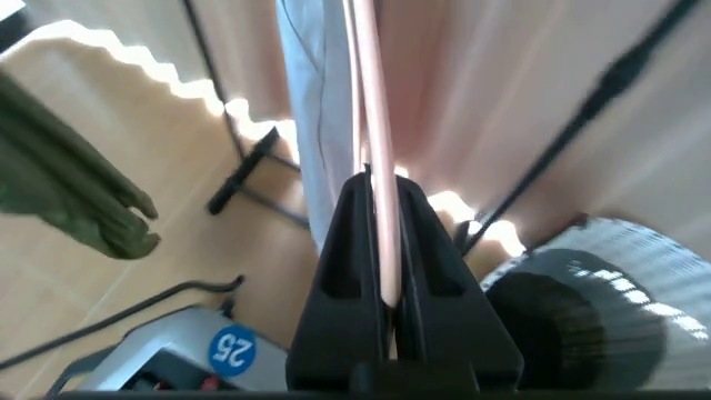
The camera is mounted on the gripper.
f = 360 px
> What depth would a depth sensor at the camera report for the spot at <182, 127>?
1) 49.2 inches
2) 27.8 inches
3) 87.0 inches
1
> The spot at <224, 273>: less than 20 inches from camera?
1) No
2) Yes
1
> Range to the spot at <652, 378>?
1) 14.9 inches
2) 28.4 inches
2
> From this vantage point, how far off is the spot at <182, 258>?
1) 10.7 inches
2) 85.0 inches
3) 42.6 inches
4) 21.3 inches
3
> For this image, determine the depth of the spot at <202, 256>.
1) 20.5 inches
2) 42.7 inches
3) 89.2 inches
2
